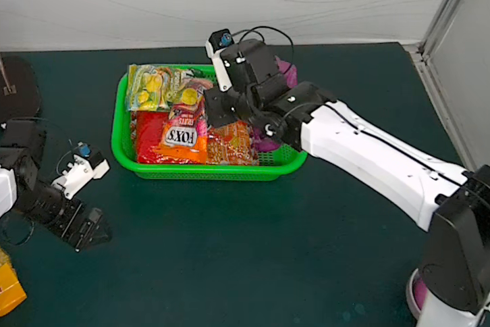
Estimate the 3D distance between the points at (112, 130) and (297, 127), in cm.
44.9
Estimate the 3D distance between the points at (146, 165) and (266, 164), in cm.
22.6
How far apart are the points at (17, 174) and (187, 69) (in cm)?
49.9
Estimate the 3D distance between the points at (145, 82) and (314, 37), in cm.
44.7
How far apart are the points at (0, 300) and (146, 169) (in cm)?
32.1
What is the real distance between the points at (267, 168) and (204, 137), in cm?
17.5
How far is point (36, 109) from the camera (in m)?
1.099
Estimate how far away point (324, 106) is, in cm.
62.3
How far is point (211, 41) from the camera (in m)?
0.790
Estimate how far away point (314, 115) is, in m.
0.605
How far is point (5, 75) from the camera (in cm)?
109.3
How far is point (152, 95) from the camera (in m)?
0.993
